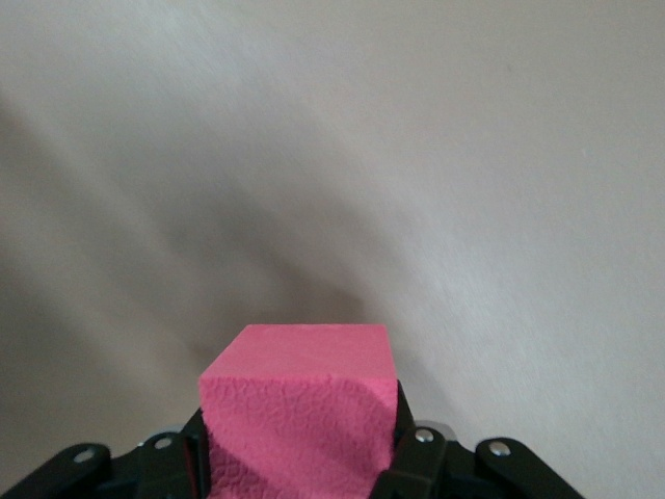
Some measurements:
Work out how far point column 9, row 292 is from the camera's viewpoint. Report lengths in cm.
22.3
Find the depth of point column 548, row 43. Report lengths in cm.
20.0
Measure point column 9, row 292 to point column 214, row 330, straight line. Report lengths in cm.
11.9
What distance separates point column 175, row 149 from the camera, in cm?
21.5
